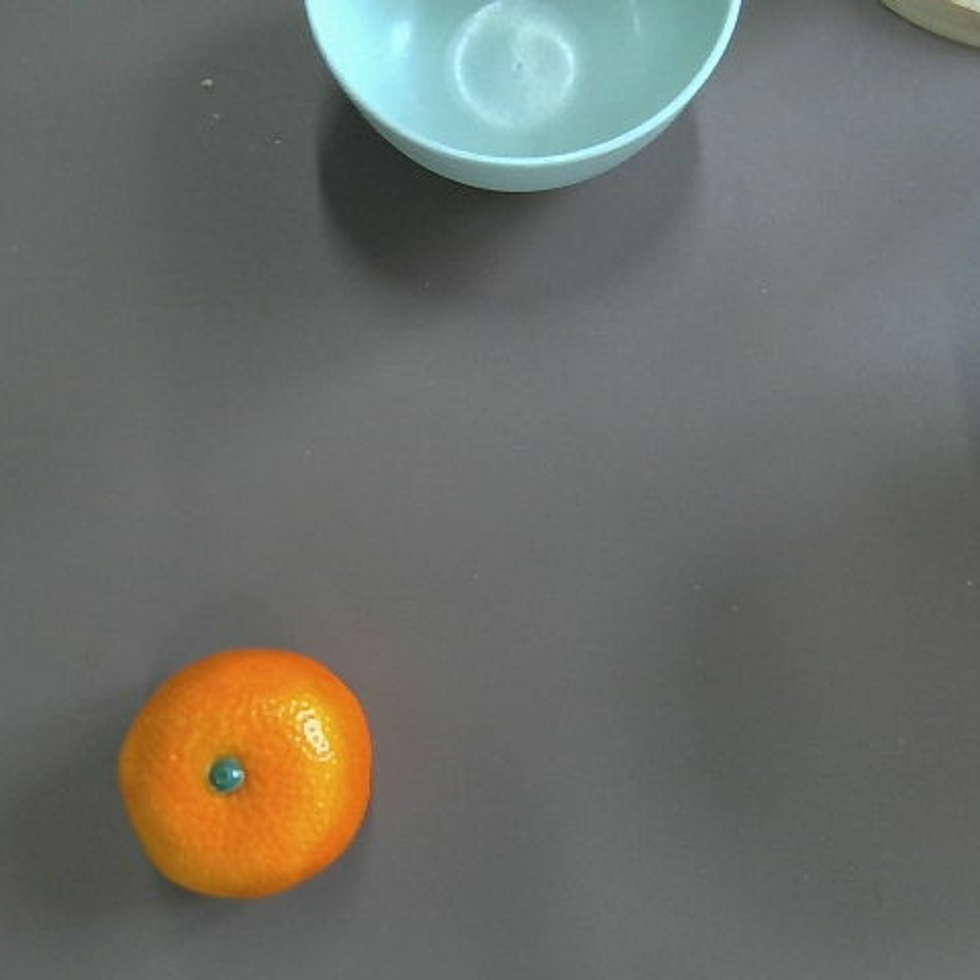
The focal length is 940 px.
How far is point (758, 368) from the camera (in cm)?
32.7
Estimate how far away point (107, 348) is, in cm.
33.5
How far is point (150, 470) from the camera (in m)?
0.33
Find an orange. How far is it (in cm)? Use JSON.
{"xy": [248, 772], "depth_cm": 25.8}
